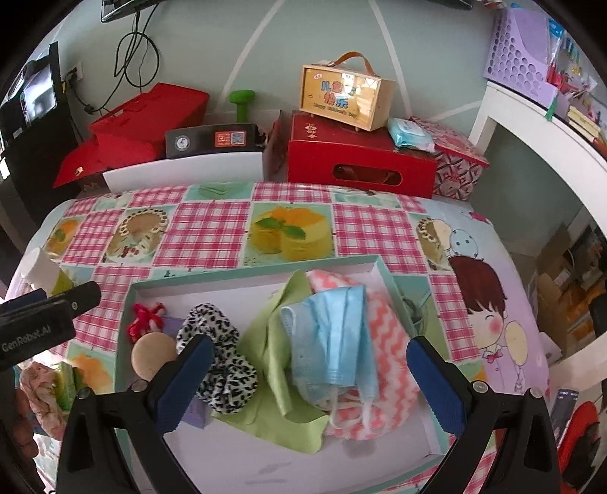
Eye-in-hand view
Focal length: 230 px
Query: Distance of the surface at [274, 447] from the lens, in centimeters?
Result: 15.8
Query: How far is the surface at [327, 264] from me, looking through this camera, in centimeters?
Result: 25.3
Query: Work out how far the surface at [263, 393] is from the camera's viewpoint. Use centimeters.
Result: 18.3
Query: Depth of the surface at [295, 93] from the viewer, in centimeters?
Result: 52.2
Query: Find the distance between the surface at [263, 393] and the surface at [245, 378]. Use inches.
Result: 1.2
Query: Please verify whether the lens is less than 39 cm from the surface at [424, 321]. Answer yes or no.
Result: Yes.
